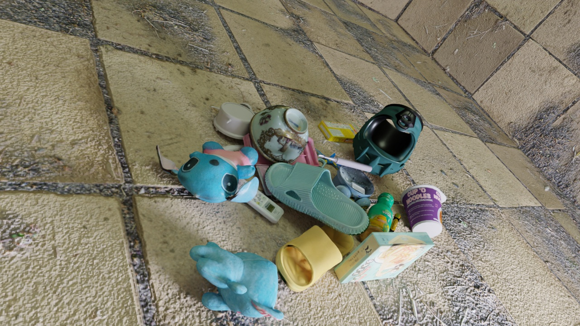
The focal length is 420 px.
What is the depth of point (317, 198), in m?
0.914
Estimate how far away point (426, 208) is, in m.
1.161
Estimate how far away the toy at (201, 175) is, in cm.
88.5
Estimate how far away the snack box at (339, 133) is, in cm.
140.4
